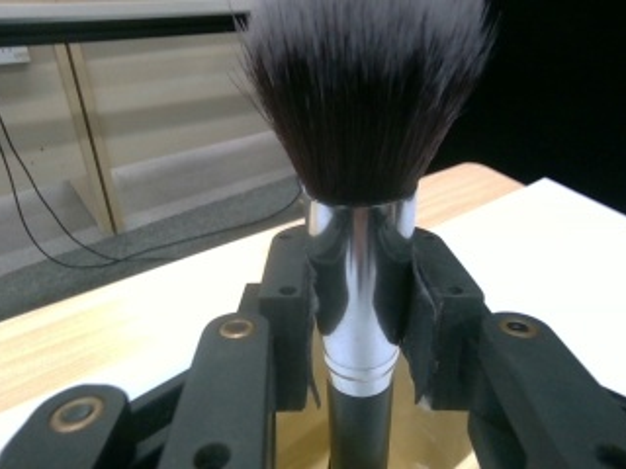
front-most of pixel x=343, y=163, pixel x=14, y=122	pixel x=343, y=163
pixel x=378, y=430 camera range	4.4in
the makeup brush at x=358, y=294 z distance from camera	3.4in
